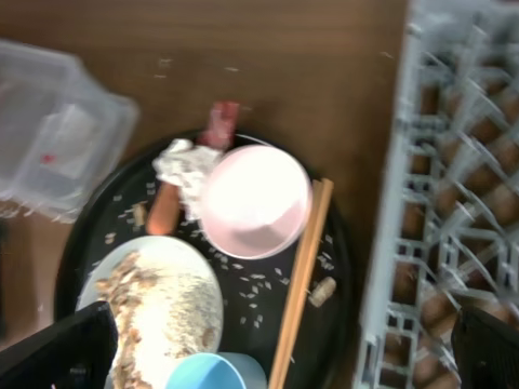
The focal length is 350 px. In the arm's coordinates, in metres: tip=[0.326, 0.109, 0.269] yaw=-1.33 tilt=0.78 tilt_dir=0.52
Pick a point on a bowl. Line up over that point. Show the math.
Bowl: pixel (256, 189)
Spot straight below the gripper: (351, 313)
Gap right in the image ≈ -0.101 m
Gap up in the image ≈ 0.135 m
Image right, in the arm's axes = (cos(yaw), sin(yaw)) = (cos(-1.33), sin(-1.33)) = (0.238, -0.971)
Image up, in the arm's axes = (-sin(yaw), cos(yaw)) = (0.971, 0.238)
Move = gap right × image right + gap up × image up = -0.101 × (0.238, -0.971) + 0.135 × (0.971, 0.238) = (0.107, 0.130) m
Target = tip + move = (0.326, 0.109) + (0.107, 0.130) = (0.433, 0.239) m
Distance to move = √(0.107² + 0.130²) = 0.168 m
Lined up before moving (within 0.02 m)? 0.168 ≥ 0.02, so no
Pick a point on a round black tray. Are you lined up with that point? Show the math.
Round black tray: pixel (252, 280)
Spot straight below the gripper: (351, 313)
Gap right in the image ≈ -0.106 m
Gap up in the image ≈ 0.033 m
Image right, in the arm's axes = (cos(yaw), sin(yaw)) = (cos(-1.33), sin(-1.33)) = (0.238, -0.971)
Image up, in the arm's axes = (-sin(yaw), cos(yaw)) = (0.971, 0.238)
Move = gap right × image right + gap up × image up = -0.106 × (0.238, -0.971) + 0.033 × (0.971, 0.238) = (0.007, 0.111) m
Target = tip + move = (0.326, 0.109) + (0.007, 0.111) = (0.333, 0.220) m
Distance to move = √(0.007² + 0.111²) = 0.111 m
Lined up (within 0.02 m)? 0.111 ≥ 0.02, so no
